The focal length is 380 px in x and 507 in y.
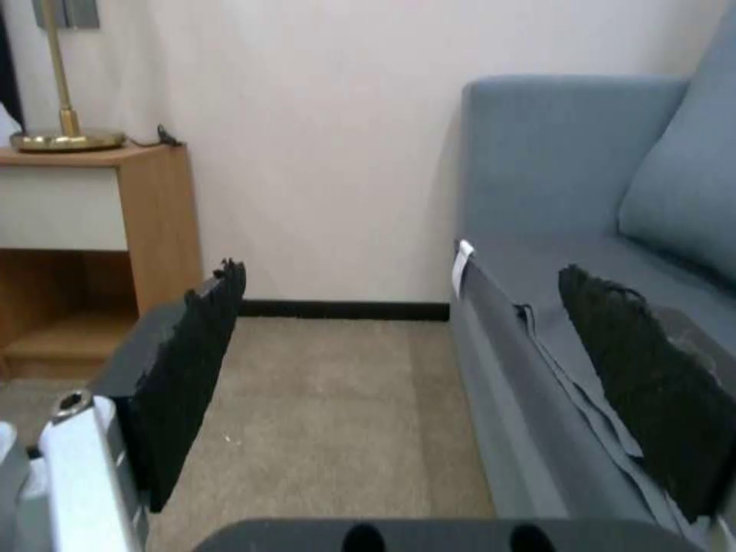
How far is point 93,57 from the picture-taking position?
3.575 ft

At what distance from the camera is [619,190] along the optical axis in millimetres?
939

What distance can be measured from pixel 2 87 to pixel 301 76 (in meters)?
0.853

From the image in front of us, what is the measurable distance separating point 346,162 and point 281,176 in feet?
0.668

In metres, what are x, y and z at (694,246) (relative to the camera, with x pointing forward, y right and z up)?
(0.713, 0.625, 0.044)

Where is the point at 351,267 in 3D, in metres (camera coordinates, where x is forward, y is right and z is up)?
(1.223, -0.058, 0.023)

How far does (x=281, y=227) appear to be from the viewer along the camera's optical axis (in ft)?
3.924

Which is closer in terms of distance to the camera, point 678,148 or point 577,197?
point 678,148

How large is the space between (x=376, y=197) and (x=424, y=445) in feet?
1.931

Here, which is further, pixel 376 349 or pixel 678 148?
pixel 376 349

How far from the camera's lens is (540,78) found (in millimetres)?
945

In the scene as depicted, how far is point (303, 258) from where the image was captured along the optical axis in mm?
1219

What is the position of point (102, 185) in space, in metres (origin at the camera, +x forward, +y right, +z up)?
(0.840, -0.607, 0.157)

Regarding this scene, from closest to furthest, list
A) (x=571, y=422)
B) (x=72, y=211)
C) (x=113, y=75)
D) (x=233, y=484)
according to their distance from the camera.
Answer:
(x=571, y=422) → (x=233, y=484) → (x=72, y=211) → (x=113, y=75)

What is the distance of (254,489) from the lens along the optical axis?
714 millimetres

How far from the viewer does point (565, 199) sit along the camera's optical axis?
3.169ft

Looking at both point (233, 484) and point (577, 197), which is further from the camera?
point (577, 197)

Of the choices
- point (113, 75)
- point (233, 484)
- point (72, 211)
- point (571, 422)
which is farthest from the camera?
point (113, 75)

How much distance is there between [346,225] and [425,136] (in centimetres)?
31.8

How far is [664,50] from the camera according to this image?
102.6cm

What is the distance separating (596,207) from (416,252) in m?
0.507

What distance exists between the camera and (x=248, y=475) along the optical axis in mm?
740

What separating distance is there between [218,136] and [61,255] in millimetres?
547
